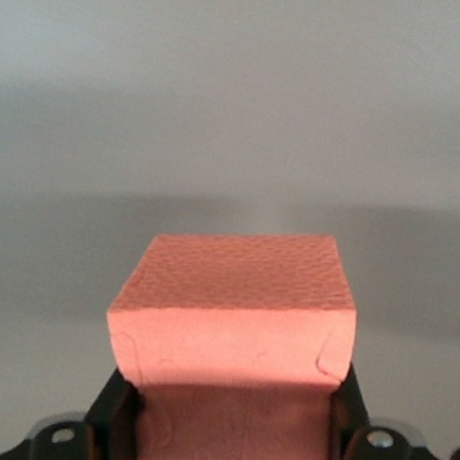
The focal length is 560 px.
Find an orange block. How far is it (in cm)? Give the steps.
Position in the image: (232, 328)
Opposite edges: (130, 381), (339, 381)
Size in pixels = 339 - 130 = 209 px
Actual size ≈ 5.3 cm
Distance = focal length * actual size / size in pixels = 560 * 5.3 / 209 = 14.2 cm
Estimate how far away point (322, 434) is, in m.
0.141
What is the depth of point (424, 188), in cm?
27.7
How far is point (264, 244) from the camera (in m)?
0.177
